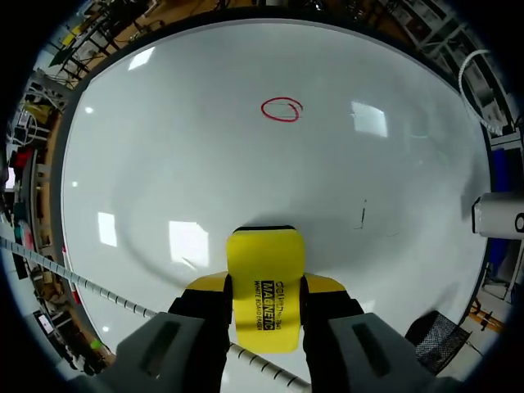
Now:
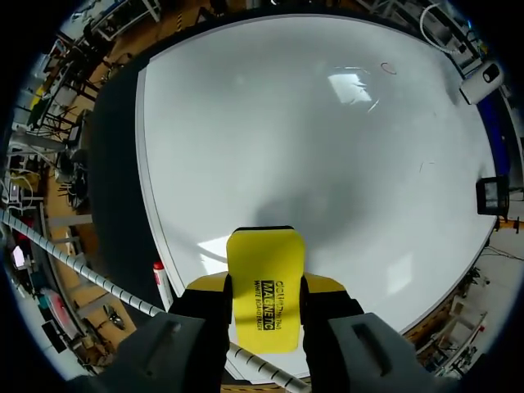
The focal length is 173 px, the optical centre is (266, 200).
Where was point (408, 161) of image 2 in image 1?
hidden
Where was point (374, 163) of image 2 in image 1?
[151, 262]
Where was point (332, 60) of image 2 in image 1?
[169, 109]
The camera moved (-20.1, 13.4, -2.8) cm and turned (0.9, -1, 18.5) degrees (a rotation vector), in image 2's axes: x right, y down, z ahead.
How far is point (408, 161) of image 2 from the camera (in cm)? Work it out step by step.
Same point in image 1: hidden, so can't triangulate
Estimated depth: about 15.8 cm
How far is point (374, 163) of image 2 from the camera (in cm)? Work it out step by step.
Same point in image 1: (151, 262)
Lens distortion: too large to triangulate
Estimated depth: about 16.0 cm
